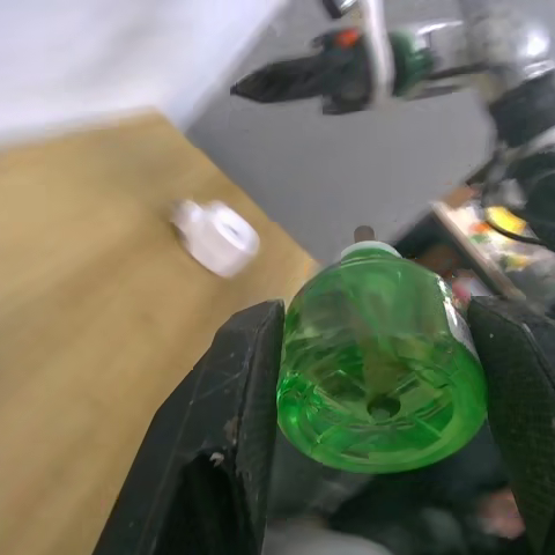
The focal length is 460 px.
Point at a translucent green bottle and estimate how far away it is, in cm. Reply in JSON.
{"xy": [380, 390], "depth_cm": 9.0}
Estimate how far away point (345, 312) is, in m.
0.092
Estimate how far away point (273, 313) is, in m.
0.093
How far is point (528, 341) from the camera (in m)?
0.073
